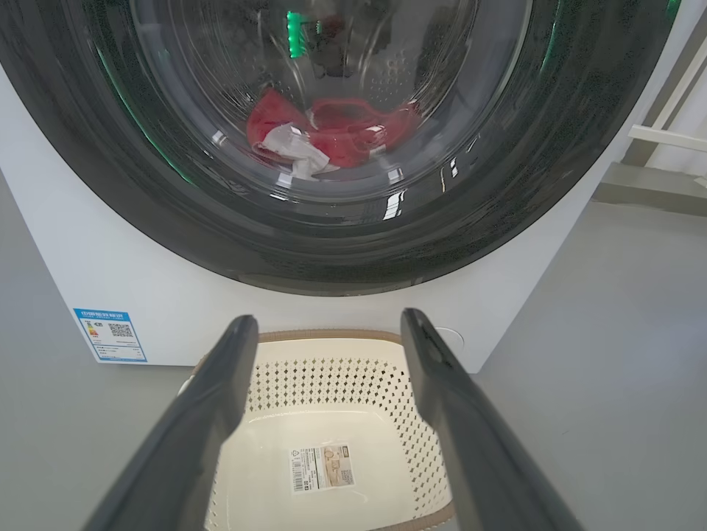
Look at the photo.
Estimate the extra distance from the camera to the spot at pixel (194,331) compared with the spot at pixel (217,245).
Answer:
Approx. 12.7 cm.
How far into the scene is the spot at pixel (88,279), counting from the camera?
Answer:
Approx. 38.4 cm.
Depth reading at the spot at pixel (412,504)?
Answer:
Approx. 41.7 cm.
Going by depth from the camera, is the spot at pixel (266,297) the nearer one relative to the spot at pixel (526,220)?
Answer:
No.
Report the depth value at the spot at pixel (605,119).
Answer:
Approx. 27.5 cm.
